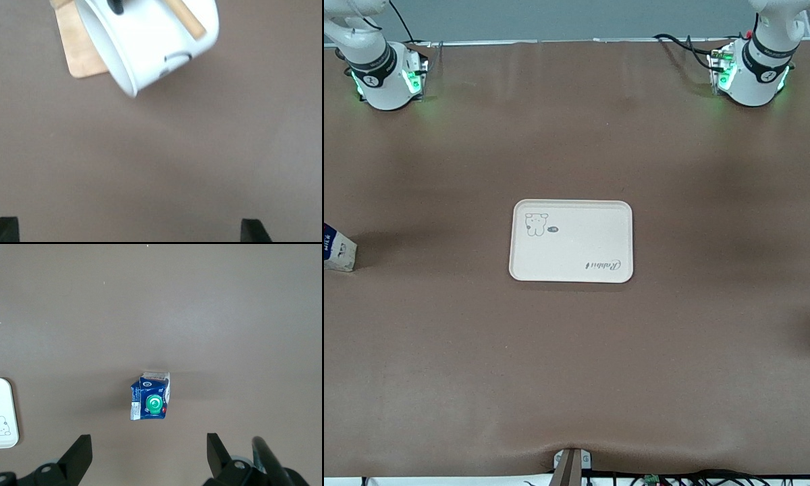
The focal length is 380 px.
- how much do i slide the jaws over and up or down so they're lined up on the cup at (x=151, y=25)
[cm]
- To point right at the cup at (x=151, y=25), I need to shift 0.9 cm to the right and 10.3 cm up.
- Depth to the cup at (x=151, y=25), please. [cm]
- The distance from the camera to the cup at (x=151, y=25) is 27.2 cm.
